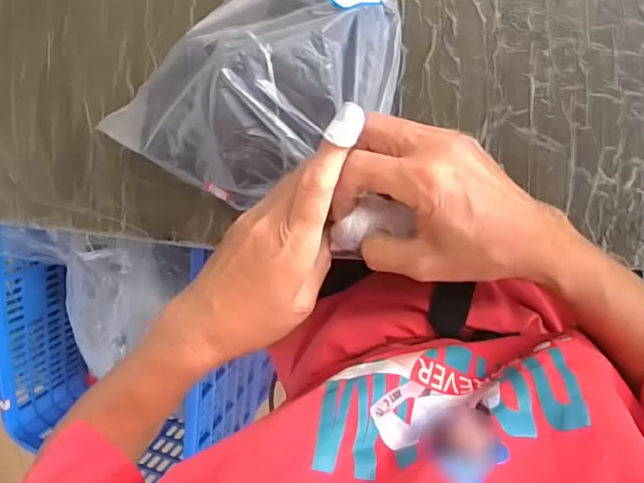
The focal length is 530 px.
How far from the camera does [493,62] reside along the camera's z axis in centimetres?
36.1

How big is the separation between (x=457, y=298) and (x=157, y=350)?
0.23 m

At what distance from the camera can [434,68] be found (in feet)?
1.22

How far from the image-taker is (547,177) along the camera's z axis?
1.225 ft

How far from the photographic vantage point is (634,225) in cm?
36.1

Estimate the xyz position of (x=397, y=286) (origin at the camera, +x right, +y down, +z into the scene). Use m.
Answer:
(0.065, 0.039, 0.454)

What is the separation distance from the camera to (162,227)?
0.44 meters

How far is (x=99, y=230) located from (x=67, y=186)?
0.172 feet

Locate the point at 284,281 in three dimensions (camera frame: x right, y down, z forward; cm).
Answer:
(-2.0, 2.2, 28.8)

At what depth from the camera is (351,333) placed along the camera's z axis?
1.385ft

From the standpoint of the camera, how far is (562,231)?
27.5 centimetres

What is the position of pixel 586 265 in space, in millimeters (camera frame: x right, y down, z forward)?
(151, 18, 275)

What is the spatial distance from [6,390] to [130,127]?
2.343ft

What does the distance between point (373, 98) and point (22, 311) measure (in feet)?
2.62

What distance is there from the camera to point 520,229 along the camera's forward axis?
267mm

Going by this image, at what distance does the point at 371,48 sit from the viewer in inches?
12.83
